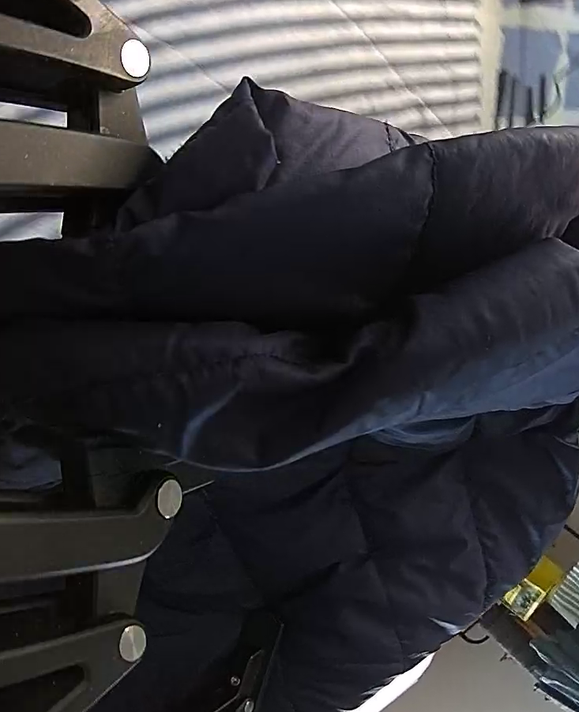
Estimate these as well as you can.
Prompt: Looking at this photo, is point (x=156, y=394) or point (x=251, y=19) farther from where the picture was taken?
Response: Point (x=251, y=19)

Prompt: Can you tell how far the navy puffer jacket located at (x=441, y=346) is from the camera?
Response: Approximately 3.3 inches

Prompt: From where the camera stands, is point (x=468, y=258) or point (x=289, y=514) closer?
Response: Point (x=468, y=258)

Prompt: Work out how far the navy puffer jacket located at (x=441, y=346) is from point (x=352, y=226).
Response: Approximately 1.1 inches

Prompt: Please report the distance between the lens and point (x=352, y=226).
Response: Approximately 3.2 inches

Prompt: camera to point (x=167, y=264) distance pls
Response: Approximately 3.1 inches

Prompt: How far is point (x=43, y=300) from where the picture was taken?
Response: Approximately 3.2 inches

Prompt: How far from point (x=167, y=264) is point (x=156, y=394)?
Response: Approximately 0.8 inches

